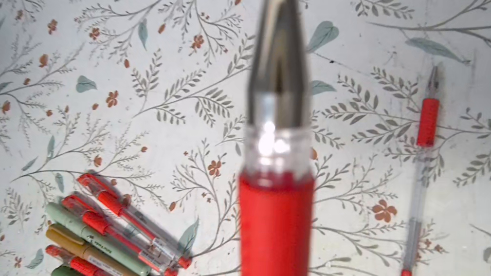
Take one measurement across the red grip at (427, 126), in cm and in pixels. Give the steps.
True span ≈ 3.0 cm
Edge pixels: (424, 146), (432, 98)
Span in pixels = √((432 - 424)² + (146 - 98)²) = 49 px
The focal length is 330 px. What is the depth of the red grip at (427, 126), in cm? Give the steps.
Depth = focal length × true span / span in pixels = 330 × 3.0 / 49 = 20.2 cm
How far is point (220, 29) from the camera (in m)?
0.297
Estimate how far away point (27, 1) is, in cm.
41.1
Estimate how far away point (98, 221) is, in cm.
30.5
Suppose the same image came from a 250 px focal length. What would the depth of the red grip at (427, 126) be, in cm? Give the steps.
Depth = focal length × true span / span in pixels = 250 × 3.0 / 49 = 15.3 cm
